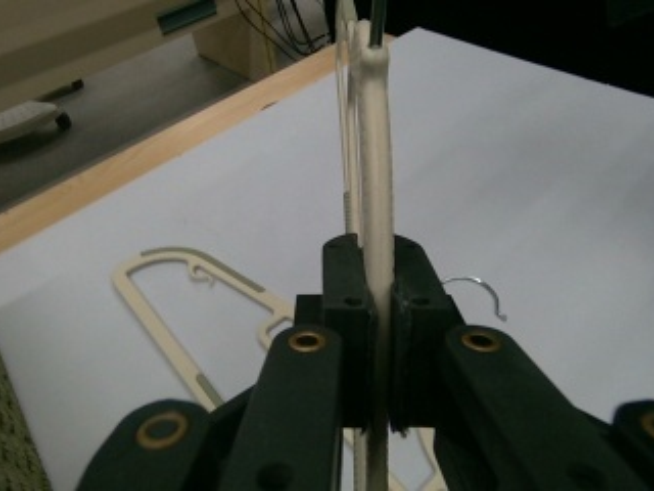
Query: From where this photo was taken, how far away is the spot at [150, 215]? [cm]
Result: About 41.8 cm.
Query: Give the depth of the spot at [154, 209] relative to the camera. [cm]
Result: About 42.3 cm.
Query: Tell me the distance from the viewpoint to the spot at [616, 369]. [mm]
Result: About 278 mm.
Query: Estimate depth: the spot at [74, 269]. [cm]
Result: About 37.9 cm.
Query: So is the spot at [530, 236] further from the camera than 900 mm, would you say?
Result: No.
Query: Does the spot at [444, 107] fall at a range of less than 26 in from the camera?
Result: Yes.
